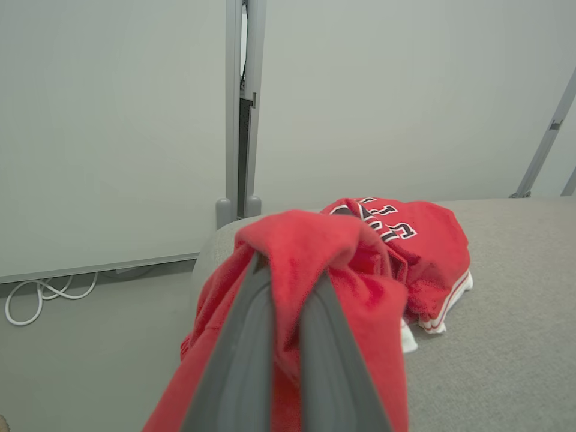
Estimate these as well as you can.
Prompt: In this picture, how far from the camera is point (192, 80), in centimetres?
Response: 58.8 cm

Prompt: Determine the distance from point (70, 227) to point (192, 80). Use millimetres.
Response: 426 mm

